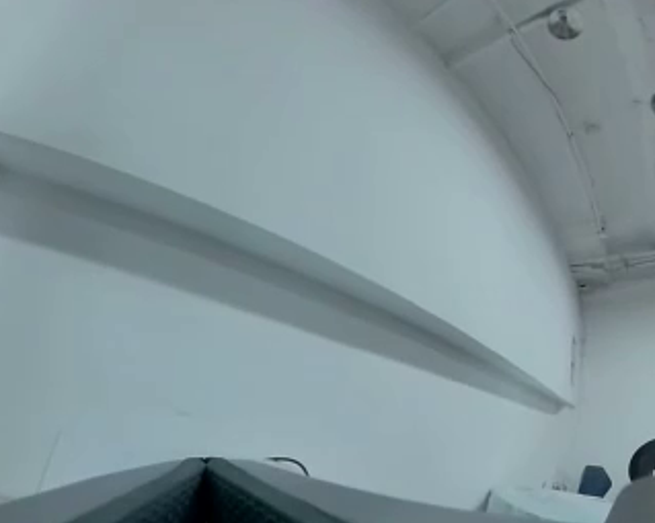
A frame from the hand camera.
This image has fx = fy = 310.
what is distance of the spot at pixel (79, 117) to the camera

Somewhere near 43.1 centimetres.

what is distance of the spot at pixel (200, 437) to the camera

Somewhere near 59.5 centimetres.

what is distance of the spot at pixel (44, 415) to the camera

Somewhere near 37.8 centimetres.

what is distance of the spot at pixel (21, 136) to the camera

Somewhere near 35.2 centimetres.

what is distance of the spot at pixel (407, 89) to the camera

Somewhere near 133.0 centimetres.

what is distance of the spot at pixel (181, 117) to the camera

Somewhere near 57.8 centimetres.

